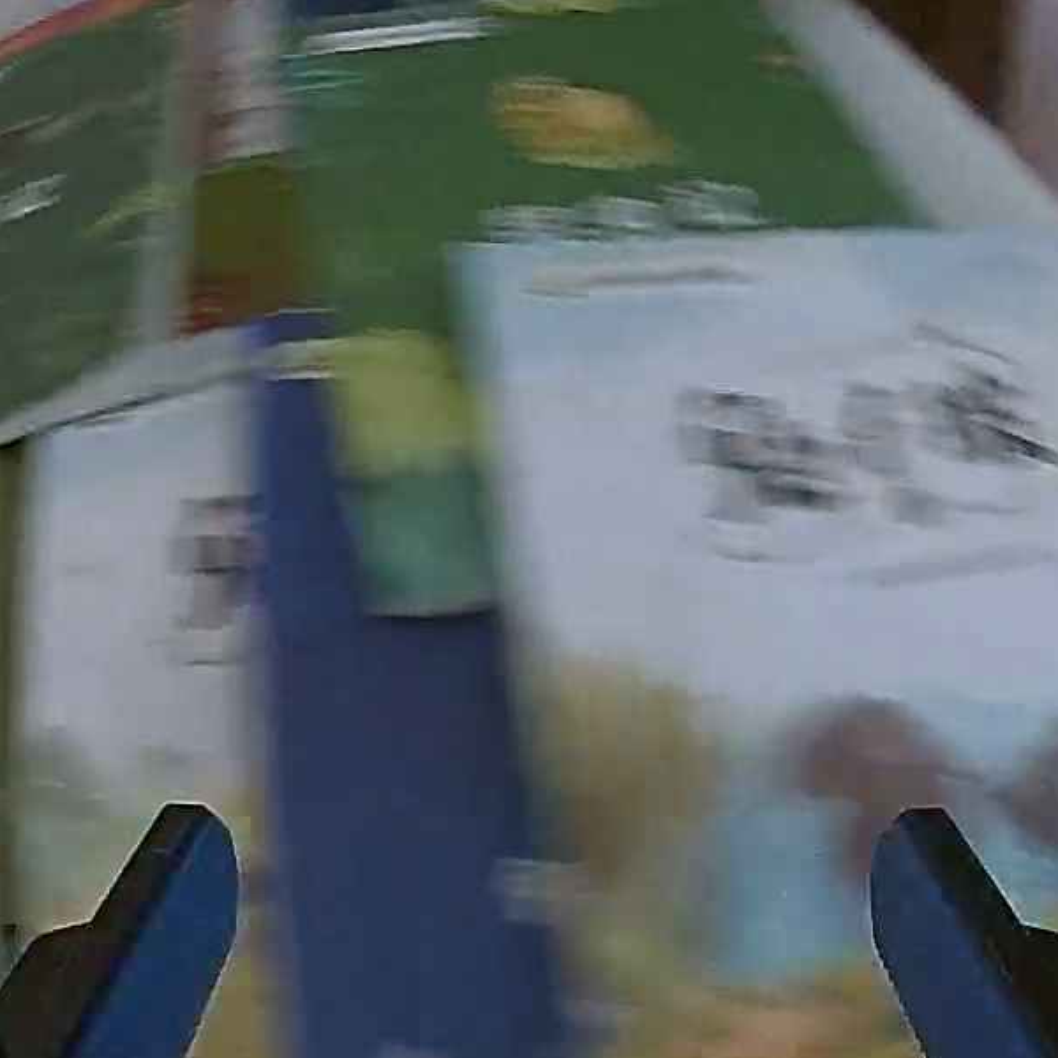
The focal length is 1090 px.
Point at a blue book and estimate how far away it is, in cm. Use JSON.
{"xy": [404, 880], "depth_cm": 18.9}
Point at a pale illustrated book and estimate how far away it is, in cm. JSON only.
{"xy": [871, 632], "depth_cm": 20.6}
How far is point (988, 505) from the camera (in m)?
0.219
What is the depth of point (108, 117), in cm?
31.3
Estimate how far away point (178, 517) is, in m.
0.240
